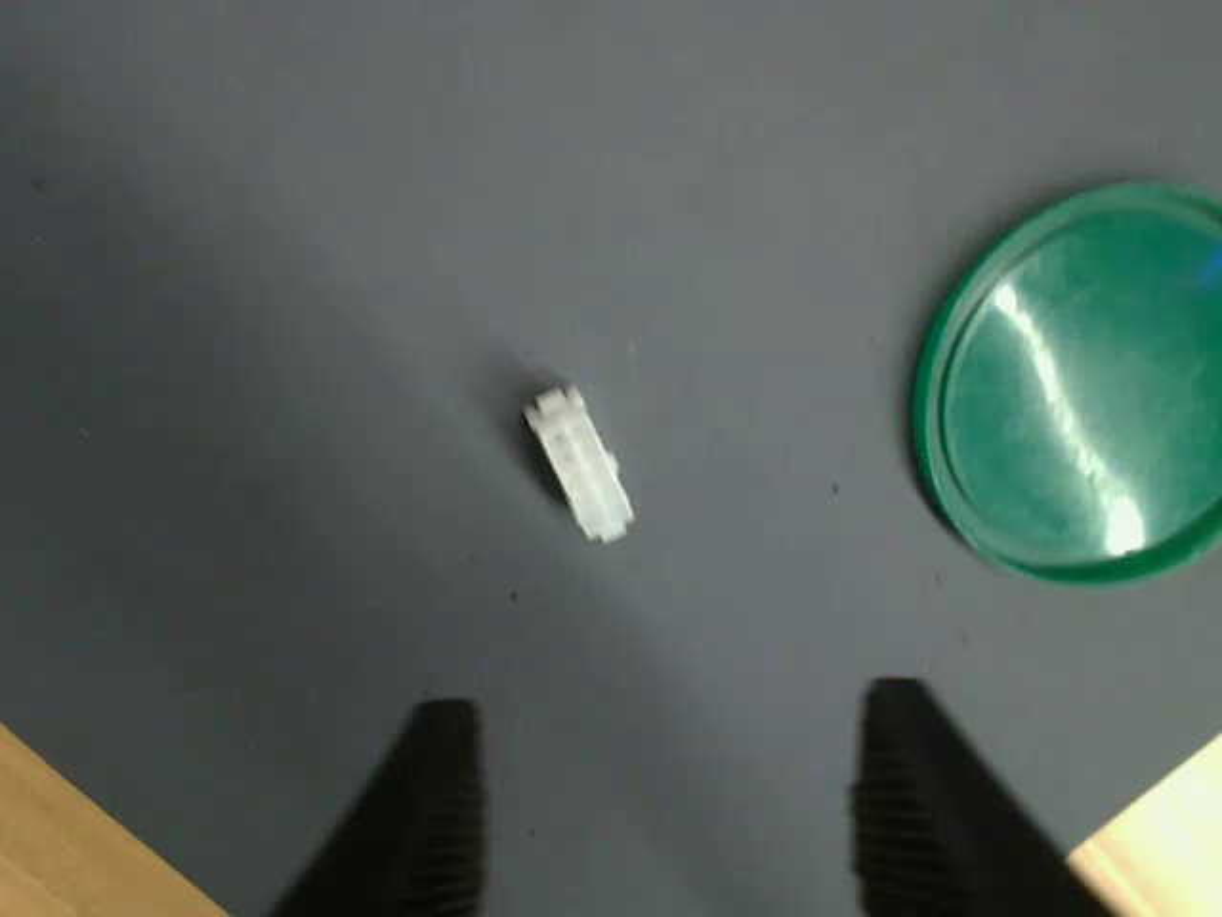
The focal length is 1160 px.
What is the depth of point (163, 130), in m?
0.216
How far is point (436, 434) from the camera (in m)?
0.236
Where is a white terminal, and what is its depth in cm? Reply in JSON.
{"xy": [577, 463], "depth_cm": 22.1}
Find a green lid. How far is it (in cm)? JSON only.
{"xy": [1074, 381], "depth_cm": 25.0}
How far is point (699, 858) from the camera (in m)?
0.146
